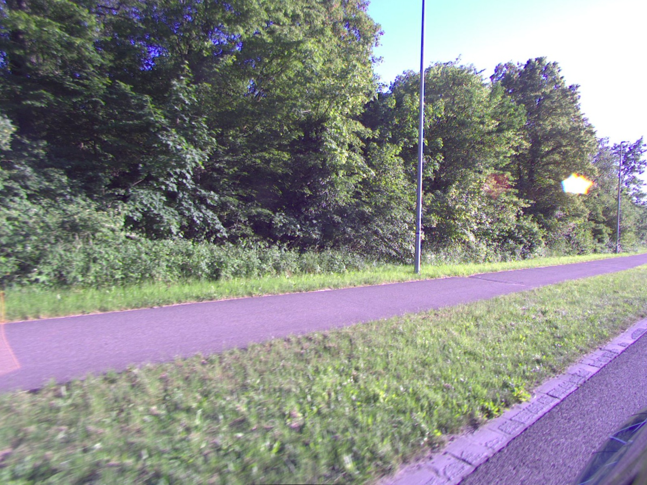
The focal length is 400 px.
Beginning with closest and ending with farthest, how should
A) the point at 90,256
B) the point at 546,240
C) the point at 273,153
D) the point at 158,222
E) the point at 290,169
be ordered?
the point at 90,256 < the point at 158,222 < the point at 290,169 < the point at 273,153 < the point at 546,240

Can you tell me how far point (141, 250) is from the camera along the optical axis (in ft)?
28.4

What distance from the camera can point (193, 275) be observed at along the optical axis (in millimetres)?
9150

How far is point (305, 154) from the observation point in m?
12.5

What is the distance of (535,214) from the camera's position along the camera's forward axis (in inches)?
1147

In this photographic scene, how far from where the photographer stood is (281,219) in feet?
40.9

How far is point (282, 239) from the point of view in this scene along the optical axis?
13.6 meters

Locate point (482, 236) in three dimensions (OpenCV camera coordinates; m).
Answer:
(8.16, -0.31, 21.22)

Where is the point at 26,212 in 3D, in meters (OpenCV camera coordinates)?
(-6.13, -0.59, 7.91)

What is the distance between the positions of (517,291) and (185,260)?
29.2ft

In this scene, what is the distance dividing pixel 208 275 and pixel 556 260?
21.0m

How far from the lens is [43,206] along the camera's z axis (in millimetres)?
8579

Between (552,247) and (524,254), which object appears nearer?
(524,254)

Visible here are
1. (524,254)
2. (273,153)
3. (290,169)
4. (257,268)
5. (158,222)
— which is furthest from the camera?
(524,254)

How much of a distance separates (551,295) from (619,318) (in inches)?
122

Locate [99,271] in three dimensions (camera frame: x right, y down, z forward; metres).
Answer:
(-4.47, 0.56, 7.75)

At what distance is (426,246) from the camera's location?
16.7 m

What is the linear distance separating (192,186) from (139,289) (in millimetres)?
3566

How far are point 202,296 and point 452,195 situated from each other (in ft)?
40.4

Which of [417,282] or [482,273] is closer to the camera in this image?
[417,282]

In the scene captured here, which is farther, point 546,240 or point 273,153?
point 546,240

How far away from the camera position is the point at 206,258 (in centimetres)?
965

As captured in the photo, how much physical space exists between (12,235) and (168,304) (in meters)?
3.05
